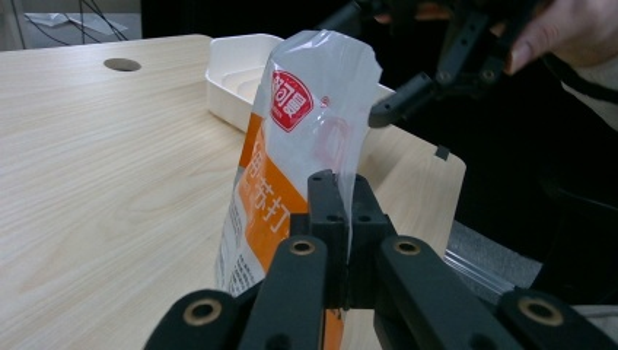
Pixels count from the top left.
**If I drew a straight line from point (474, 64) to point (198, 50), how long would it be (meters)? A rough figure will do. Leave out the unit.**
0.52

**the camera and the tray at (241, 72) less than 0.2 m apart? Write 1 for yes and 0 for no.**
0

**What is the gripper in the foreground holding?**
The gripper is holding the edge of a plastic packaging bag.

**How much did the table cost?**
Can't tell from the photo

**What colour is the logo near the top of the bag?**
Red with white characters

